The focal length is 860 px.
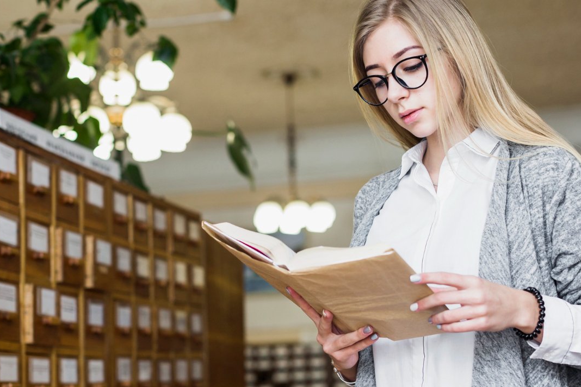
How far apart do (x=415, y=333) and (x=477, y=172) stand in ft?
0.89

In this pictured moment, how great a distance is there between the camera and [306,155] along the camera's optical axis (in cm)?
836

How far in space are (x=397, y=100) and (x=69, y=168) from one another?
5.22 ft

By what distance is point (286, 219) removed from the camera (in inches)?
258

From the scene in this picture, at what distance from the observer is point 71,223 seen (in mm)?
2720

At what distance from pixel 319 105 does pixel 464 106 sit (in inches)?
242

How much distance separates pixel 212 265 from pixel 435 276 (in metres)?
2.96

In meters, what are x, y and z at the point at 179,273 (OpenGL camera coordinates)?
(-0.47, -0.34, -3.61)

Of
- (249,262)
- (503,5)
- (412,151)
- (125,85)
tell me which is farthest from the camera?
(503,5)

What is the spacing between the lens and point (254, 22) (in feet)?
18.8

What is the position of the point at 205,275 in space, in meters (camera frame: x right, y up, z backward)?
(-0.38, -0.37, -3.90)

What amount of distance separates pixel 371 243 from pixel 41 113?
5.80ft

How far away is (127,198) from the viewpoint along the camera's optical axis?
317cm

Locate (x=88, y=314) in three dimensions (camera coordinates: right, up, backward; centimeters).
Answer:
(-66, -40, -281)

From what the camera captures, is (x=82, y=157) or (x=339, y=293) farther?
(x=82, y=157)

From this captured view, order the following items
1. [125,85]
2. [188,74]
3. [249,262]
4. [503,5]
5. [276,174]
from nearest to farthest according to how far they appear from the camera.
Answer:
[249,262]
[125,85]
[503,5]
[188,74]
[276,174]

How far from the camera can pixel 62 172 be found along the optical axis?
8.75 feet

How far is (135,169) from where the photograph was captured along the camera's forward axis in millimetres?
3522

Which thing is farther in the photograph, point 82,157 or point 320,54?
point 320,54

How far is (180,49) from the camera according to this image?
6.17 m

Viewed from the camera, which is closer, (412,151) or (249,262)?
(249,262)

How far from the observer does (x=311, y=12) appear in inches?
221

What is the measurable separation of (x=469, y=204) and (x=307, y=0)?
4.26 meters
